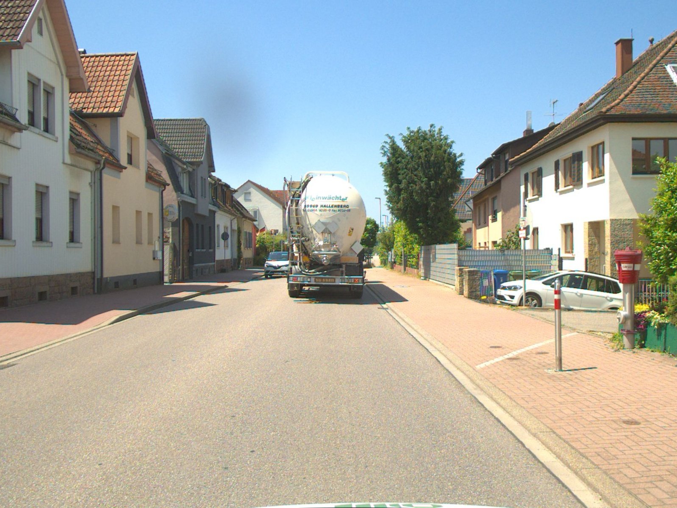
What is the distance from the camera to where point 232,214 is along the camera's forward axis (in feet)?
185

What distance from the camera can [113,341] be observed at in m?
12.5

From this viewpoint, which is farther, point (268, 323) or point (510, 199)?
point (510, 199)

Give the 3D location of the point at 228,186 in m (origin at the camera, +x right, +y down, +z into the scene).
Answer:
(-8.82, -5.14, 54.94)

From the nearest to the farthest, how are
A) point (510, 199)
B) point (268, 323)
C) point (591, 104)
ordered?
1. point (268, 323)
2. point (591, 104)
3. point (510, 199)

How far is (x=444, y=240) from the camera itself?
34.5 meters

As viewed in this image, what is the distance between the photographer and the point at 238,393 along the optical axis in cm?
744

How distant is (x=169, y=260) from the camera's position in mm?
36625

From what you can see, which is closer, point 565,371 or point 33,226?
point 565,371

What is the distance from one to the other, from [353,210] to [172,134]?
24981 millimetres

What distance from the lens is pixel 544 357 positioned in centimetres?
937

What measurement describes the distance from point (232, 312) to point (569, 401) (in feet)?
39.8

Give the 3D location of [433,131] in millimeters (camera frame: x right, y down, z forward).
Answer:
(4710, -5728, 33555)

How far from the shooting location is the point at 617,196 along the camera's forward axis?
24.3m

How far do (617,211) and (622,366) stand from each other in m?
17.3

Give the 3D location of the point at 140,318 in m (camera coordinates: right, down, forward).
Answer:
(-4.80, 1.49, 16.66)

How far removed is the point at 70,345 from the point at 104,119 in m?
15.5

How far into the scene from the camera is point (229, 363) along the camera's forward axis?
931cm

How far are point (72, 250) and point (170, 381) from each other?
1523 cm

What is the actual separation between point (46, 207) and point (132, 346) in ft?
34.0

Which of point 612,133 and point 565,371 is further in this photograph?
point 612,133

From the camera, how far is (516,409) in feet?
21.6

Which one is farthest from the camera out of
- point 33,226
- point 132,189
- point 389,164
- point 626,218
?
point 389,164
